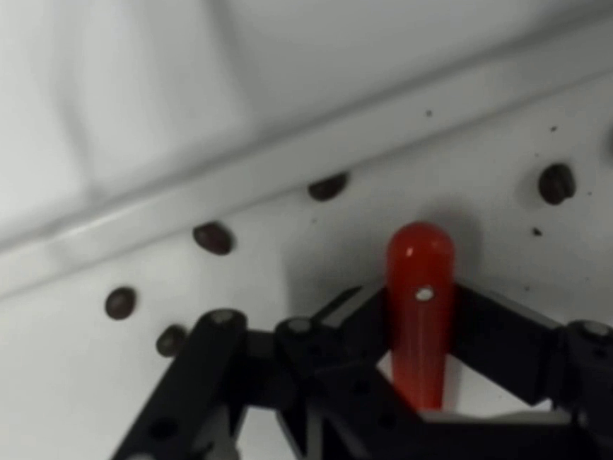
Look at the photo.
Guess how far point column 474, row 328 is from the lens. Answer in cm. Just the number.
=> 14.0
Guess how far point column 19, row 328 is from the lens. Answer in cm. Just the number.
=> 16.2
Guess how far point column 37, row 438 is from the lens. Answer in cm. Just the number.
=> 18.1
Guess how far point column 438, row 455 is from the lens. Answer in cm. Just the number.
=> 7.7
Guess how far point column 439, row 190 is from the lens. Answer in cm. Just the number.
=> 14.2
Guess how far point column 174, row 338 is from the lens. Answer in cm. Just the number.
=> 16.0
